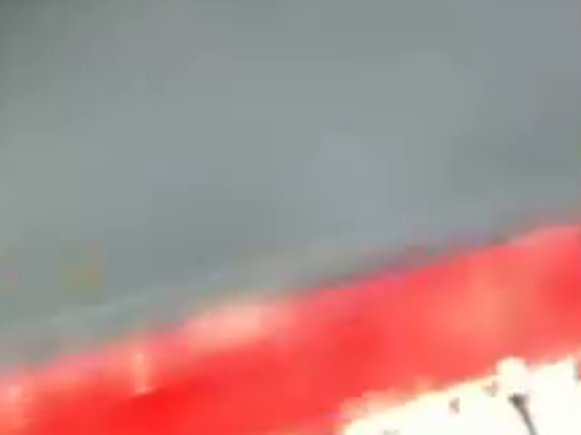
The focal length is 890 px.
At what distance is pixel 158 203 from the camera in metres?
0.246

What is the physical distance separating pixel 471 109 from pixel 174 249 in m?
0.096

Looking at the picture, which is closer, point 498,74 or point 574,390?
point 498,74

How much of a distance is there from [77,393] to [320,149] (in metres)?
0.096

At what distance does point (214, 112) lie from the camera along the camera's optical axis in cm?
26.7

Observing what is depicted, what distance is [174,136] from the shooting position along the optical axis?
0.262 m

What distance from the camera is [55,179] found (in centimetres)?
25.3

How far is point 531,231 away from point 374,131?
0.052m

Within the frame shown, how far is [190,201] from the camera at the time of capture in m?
0.247

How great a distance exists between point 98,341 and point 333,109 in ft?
0.325

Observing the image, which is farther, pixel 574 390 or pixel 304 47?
pixel 574 390

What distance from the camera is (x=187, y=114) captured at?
26.7 cm

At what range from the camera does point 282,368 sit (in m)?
0.235

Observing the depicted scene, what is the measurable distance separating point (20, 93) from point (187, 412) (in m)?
0.116

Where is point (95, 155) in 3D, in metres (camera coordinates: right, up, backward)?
(-0.058, 0.018, -0.258)

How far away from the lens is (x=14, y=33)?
29.1 cm

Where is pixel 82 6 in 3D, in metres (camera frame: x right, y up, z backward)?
(-0.071, 0.071, -0.299)

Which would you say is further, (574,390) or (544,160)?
(574,390)

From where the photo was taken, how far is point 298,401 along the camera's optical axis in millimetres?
241

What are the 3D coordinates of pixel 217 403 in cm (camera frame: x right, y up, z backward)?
(-2.0, -5.0, -23.4)

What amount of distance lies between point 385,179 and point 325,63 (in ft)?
0.162
